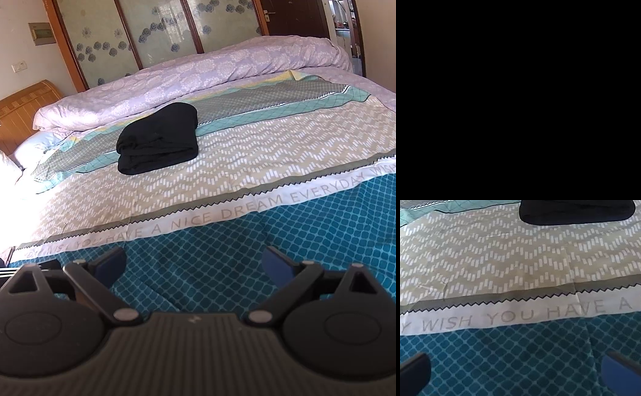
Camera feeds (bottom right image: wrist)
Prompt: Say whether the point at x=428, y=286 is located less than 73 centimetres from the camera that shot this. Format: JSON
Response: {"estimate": true}

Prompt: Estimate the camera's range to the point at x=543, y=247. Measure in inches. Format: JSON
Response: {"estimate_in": 15.9}

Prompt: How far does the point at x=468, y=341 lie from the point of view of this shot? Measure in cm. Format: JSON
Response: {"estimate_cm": 28.8}

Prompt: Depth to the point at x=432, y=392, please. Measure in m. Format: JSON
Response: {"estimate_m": 0.246}

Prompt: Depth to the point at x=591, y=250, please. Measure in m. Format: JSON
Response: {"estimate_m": 0.381}

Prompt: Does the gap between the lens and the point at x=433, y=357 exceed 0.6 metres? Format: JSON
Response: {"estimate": false}

